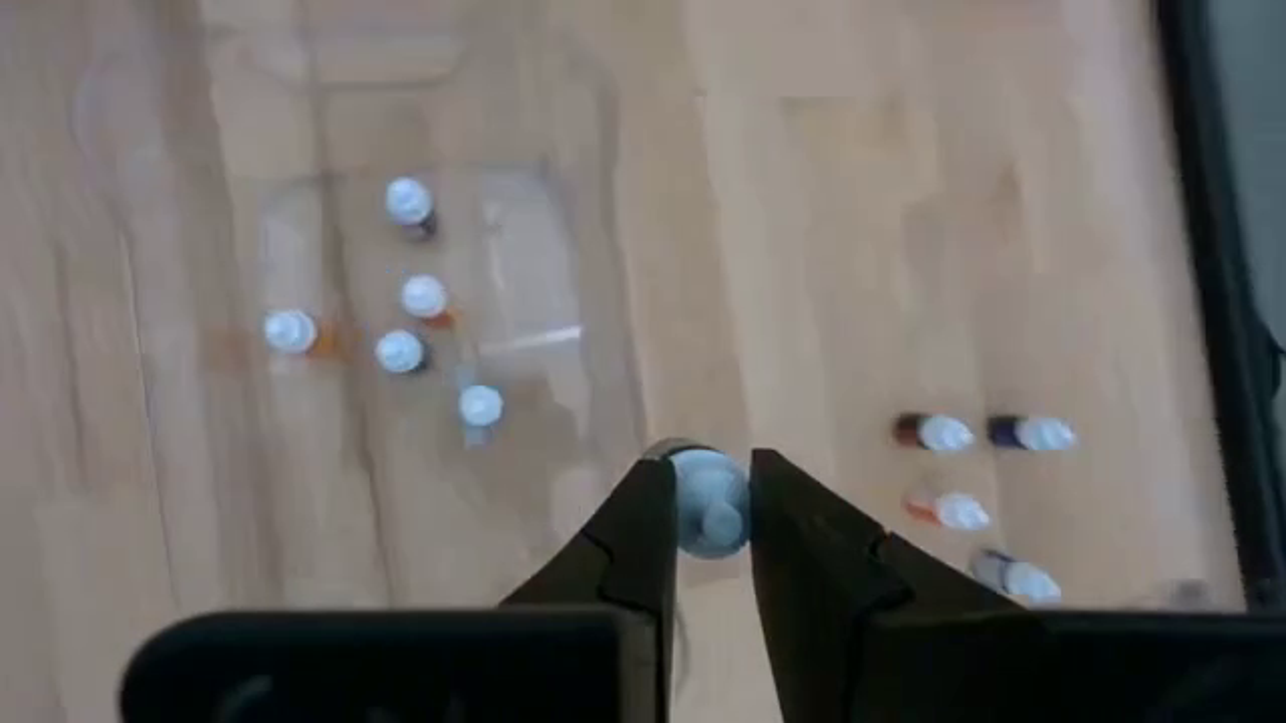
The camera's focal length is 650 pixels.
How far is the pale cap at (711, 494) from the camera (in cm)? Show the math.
Physical size: about 1.9 cm
Edges: (706, 448), (718, 560)
Apparent size = sqrt((718 - 706)^2 + (560 - 448)^2) = 113 px
Depth = focal length * physical size / apparent size = 650 * 1.9 / 113 = 10.9 cm
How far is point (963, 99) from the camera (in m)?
0.37
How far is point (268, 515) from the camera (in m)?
0.29
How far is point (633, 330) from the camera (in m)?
0.33
